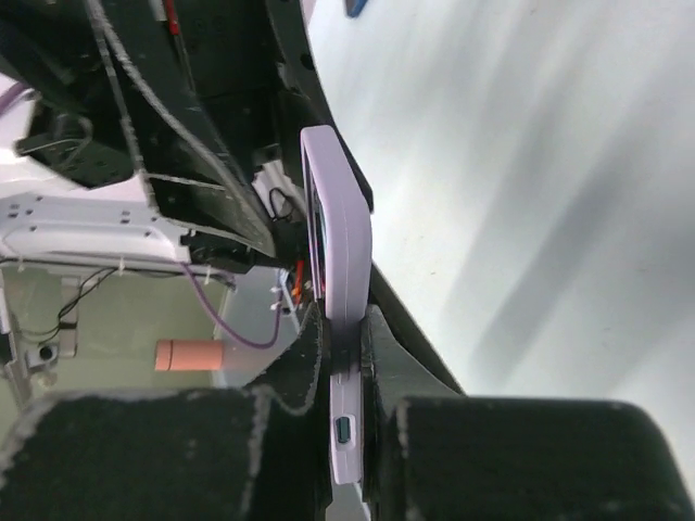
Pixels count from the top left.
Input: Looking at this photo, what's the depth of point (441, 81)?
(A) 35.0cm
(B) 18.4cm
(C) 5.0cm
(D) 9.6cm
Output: (A) 35.0cm
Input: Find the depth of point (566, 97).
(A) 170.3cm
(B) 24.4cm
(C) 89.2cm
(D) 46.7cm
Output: (B) 24.4cm
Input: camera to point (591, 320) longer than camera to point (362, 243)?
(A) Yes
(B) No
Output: (A) Yes
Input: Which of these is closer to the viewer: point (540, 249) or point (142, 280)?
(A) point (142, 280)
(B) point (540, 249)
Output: (B) point (540, 249)
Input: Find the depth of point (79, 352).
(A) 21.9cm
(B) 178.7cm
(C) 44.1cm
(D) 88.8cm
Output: (D) 88.8cm
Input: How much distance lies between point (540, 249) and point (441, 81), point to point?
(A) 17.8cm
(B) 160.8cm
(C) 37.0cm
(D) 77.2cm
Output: (A) 17.8cm
